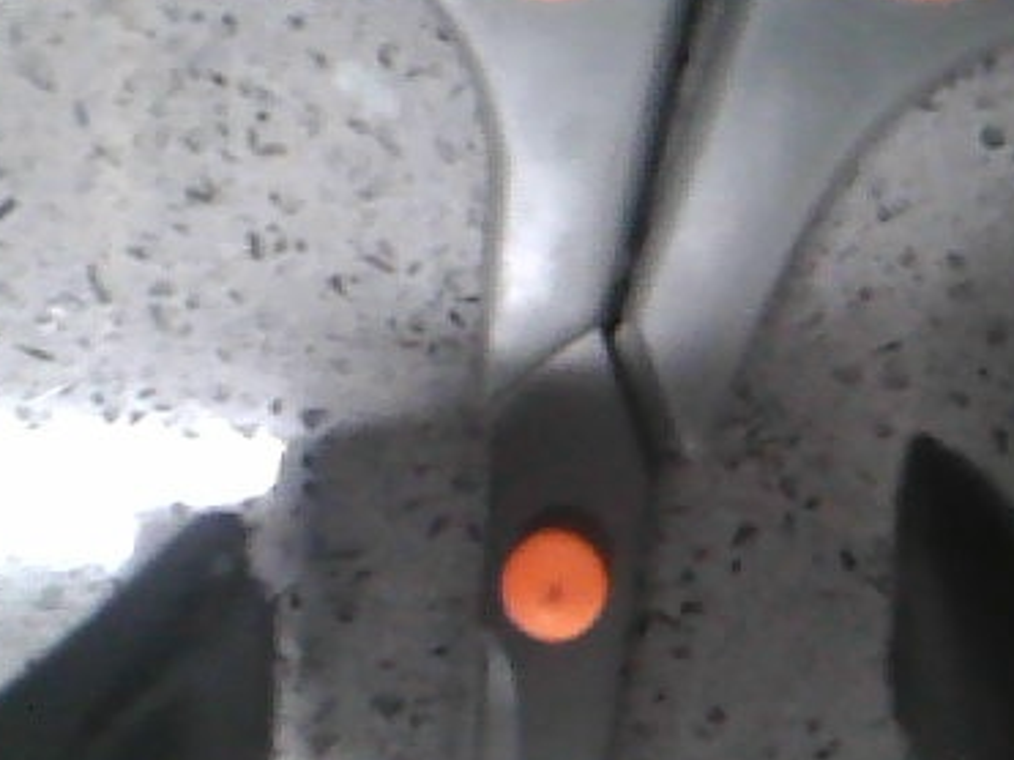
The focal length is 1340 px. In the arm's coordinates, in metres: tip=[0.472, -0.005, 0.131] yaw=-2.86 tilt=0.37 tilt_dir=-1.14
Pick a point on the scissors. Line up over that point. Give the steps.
Scissors: at (635, 277)
Going straight down, the gripper lands at: (602, 575)
Offset right in the picture ≈ 0.003 m
Offset up in the picture ≈ 0.028 m
Picture right, in the arm's axes = (cos(yaw), sin(yaw)) = (cos(-2.86), sin(-2.86)) = (-0.961, -0.278)
Picture up, in the arm's axes = (-sin(yaw), cos(yaw)) = (0.278, -0.961)
Move = offset right · picture right + offset up · picture up = 0.003 · (-0.961, -0.278) + 0.028 · (0.278, -0.961) = (0.005, -0.028) m
New position = tip + move = (0.472, -0.005) + (0.005, -0.028) = (0.477, -0.033) m
Length of the move = √(0.005² + (-0.028)²) = 0.028 m
Lined up before the move (within 0.02 m)? 0.028 ≥ 0.02, so no
